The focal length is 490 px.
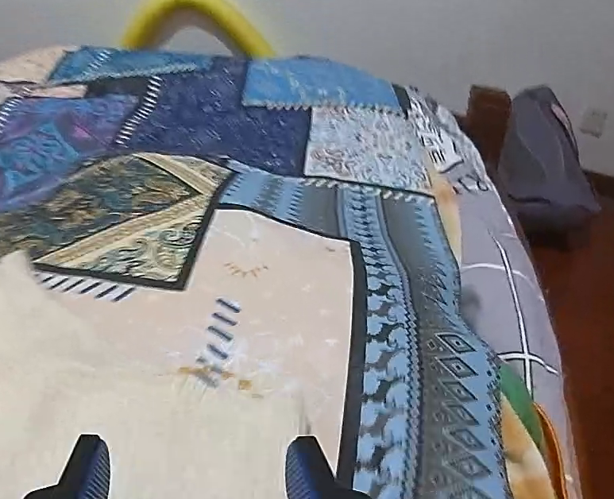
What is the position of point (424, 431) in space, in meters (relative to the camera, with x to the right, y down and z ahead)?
(0.054, 0.076, 0.200)

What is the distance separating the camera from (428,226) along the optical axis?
1.327 ft

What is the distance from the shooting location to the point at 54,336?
199 millimetres

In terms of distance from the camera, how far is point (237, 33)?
1287 mm

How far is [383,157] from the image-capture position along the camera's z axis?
1.627ft

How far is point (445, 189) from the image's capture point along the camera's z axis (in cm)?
47.0

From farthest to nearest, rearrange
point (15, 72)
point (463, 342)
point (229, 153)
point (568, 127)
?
point (568, 127) > point (15, 72) > point (229, 153) > point (463, 342)

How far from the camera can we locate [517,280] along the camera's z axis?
39.0 centimetres

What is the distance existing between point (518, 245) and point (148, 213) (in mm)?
341

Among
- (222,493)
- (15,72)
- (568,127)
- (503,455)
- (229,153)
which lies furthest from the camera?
(568,127)

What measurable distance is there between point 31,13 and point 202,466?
5.113 ft

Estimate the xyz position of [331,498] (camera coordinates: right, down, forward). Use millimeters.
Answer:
(6, 46, 85)

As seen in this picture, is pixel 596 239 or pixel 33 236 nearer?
pixel 33 236

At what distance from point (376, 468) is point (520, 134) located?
4.210ft

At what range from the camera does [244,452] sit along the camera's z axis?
7.17 inches

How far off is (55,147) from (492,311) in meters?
0.483

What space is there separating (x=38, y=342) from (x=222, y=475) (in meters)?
0.105

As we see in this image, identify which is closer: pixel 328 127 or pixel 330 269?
pixel 330 269

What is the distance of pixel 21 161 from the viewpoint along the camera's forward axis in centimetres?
47.6

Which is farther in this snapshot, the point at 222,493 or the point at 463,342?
the point at 463,342

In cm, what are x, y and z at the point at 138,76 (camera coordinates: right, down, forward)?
(-21.6, -24.4, 61.8)

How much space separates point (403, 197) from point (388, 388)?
0.258 meters

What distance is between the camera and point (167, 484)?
0.165 meters
